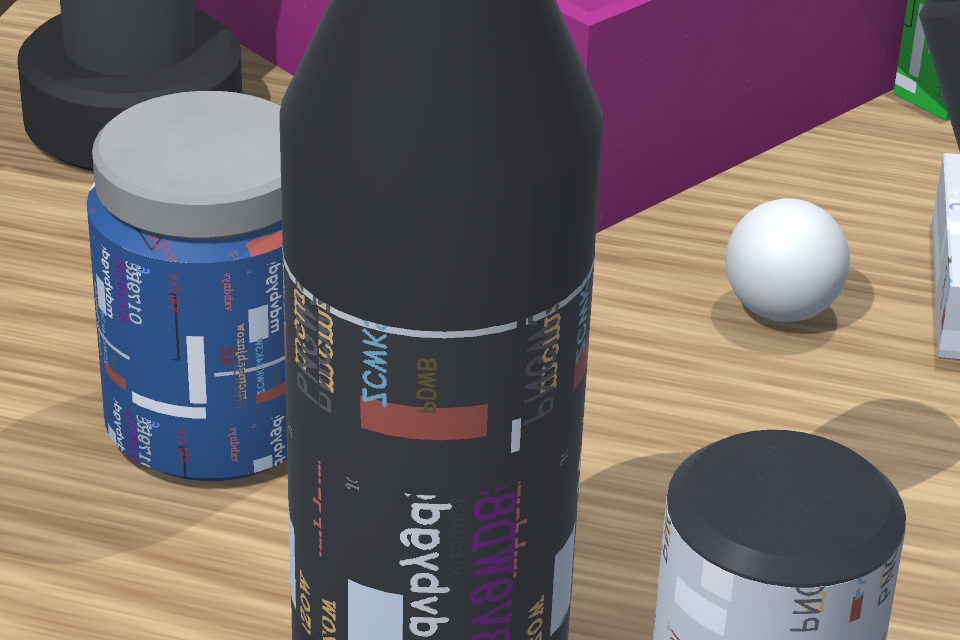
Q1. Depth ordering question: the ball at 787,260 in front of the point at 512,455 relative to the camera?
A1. nope

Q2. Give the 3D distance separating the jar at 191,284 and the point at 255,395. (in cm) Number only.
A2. 4.6

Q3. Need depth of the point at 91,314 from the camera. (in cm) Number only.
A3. 78.7

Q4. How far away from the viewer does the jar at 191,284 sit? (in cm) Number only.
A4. 66.4

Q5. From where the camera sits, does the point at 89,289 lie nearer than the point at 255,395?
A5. nope

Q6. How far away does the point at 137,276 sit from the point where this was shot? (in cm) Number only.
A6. 66.8

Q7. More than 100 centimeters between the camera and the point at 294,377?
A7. nope

